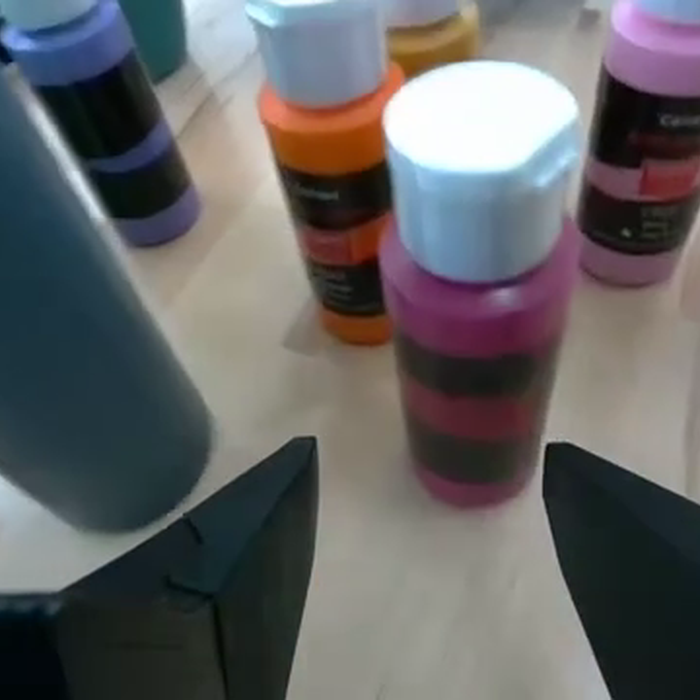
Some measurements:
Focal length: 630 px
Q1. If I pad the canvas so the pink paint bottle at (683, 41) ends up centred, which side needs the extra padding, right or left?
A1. Right

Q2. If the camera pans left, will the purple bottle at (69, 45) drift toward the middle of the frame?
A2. Yes

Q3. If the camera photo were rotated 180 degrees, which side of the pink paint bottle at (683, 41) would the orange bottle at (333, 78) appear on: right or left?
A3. Right

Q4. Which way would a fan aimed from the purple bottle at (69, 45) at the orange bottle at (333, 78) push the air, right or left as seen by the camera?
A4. Right

